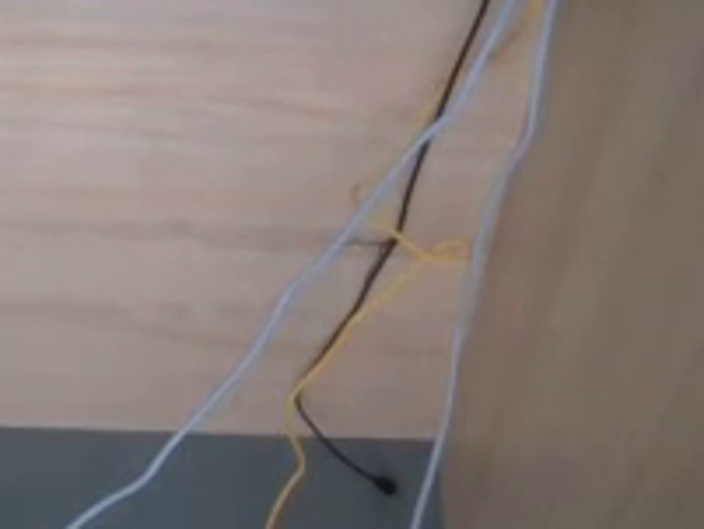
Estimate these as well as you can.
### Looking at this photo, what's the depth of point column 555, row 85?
35.1in

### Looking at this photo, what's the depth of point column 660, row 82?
27.1in

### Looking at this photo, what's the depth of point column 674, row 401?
24.8in

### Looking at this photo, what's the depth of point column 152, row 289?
44.4in

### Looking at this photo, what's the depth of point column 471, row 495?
44.1in

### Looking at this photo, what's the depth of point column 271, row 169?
40.4in

